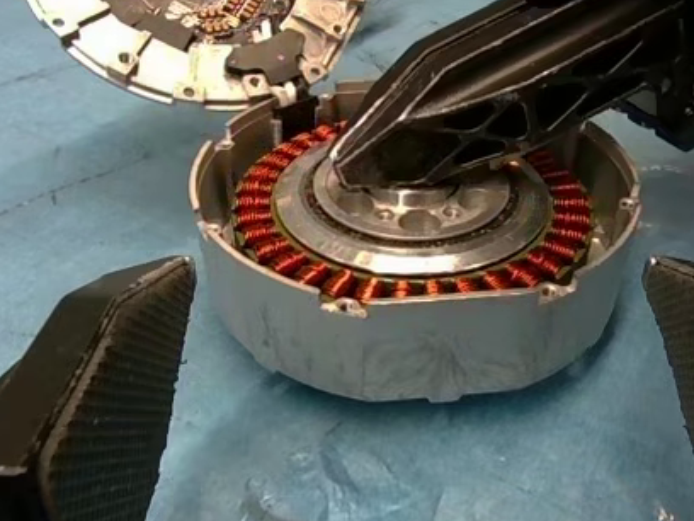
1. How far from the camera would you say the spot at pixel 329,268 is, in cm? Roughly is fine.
About 13 cm from the camera.
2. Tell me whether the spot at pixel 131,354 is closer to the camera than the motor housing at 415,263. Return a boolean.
True
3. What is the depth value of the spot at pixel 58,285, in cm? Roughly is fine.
Depth: 16 cm.
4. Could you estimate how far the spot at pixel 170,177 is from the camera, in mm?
Estimated at 200 mm.
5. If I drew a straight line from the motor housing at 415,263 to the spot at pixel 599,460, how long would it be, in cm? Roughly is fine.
Roughly 5 cm.
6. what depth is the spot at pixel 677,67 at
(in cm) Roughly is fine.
Roughly 13 cm.
